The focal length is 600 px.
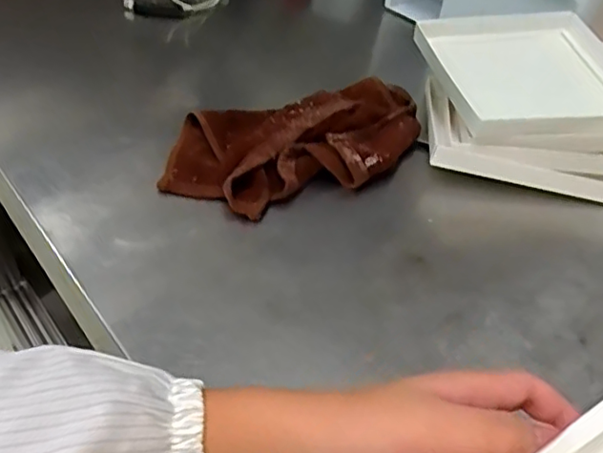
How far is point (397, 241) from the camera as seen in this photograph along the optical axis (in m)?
0.485

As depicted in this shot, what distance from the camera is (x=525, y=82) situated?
690mm

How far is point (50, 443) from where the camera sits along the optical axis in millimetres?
253

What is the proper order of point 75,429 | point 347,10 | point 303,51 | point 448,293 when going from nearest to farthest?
point 75,429
point 448,293
point 347,10
point 303,51

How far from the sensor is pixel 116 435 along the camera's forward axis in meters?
0.260

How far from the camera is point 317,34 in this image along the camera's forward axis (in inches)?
44.23

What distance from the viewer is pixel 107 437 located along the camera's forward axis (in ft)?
0.846

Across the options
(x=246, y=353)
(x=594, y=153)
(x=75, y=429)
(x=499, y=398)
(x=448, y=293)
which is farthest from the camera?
(x=594, y=153)

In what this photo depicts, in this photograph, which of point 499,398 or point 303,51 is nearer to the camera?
point 499,398

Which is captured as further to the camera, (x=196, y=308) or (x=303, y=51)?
(x=303, y=51)

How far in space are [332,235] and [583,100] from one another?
39.0 centimetres

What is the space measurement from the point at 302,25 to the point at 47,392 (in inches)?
39.48

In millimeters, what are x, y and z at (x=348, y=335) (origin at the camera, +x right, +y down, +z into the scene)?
(32, 75, 411)

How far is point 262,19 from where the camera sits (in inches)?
48.55

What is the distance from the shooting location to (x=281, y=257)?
470 mm

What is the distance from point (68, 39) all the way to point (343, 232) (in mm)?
936

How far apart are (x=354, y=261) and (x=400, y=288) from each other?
4.5cm

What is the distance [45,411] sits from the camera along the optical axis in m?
0.263

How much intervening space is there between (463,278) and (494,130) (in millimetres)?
148

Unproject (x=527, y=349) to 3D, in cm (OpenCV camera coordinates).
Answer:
(15.1, 8.2, 40.1)

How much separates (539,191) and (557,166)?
2.8cm

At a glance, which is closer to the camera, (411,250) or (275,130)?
(411,250)

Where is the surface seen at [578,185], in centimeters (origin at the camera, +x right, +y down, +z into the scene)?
(25.1, -3.7, 54.1)
